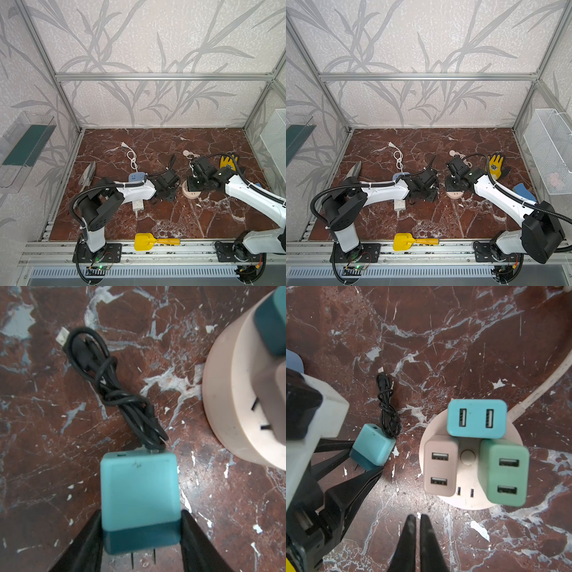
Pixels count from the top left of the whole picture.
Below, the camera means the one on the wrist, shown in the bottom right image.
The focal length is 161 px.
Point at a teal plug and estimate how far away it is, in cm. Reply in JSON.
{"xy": [476, 418], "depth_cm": 11.5}
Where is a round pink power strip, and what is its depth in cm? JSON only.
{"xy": [465, 500], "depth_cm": 16.4}
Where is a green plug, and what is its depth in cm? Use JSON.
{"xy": [506, 472], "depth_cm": 11.3}
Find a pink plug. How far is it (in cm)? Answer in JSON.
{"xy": [440, 468], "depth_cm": 12.3}
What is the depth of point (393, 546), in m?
0.22
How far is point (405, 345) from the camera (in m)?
0.20
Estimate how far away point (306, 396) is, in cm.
8.3
